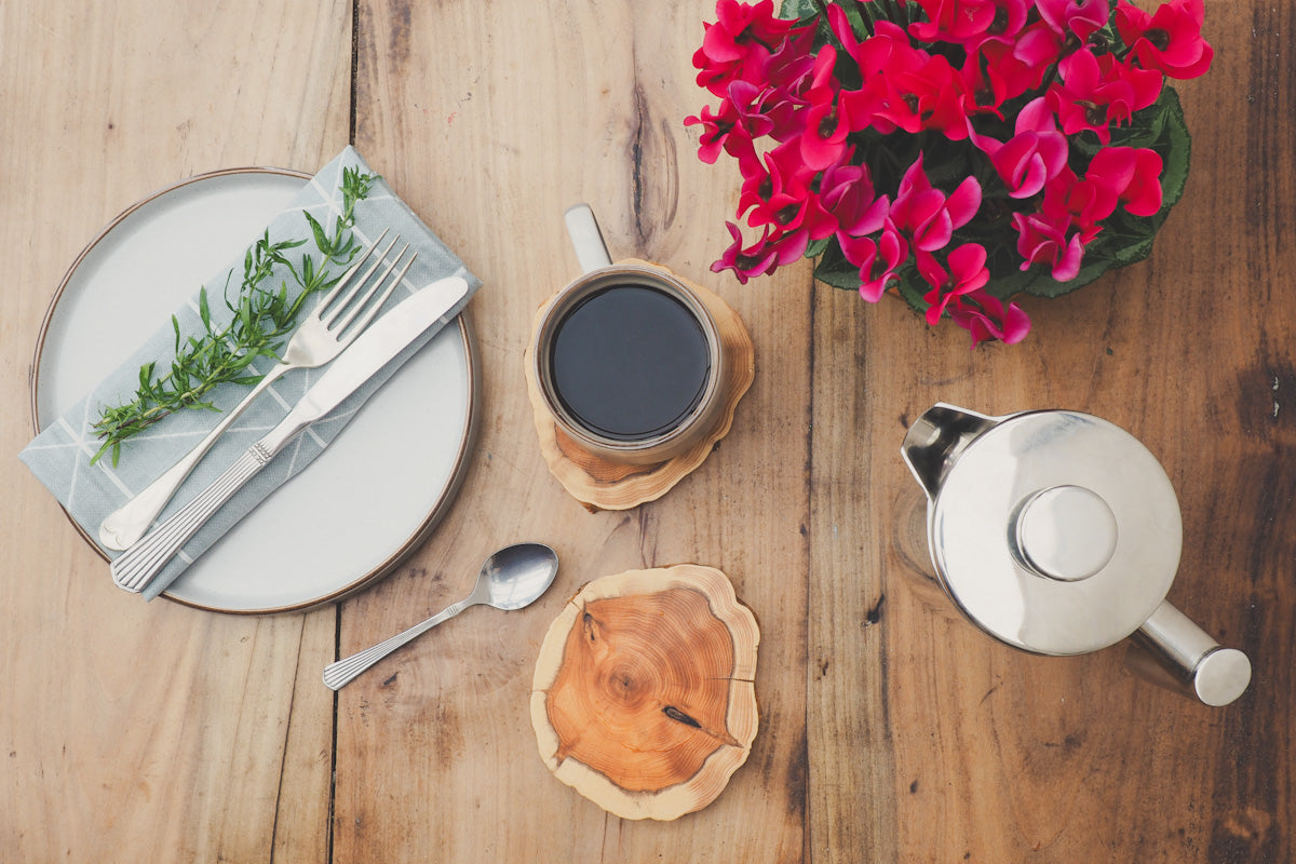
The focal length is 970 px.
### Estimate the distance that separates the stainless steel teapot near 1062,538 and the silver fork near 298,355. Give it in m.
Straight line: 0.348 m.

### Tell me how long the patterned napkin near 267,410 is, end to end. Give it in m.
About 0.221 m, I think.

### Find the true width of the patterned napkin near 267,410. Give it in m.
0.096 m or so.

### Compute the norm of the vector from the silver knife near 296,421 to the white ceramic plate near 342,480. Give it in m.
They're about 0.036 m apart.

### For the rosemary sprig near 244,326, is its width over 0.09 m?
No.

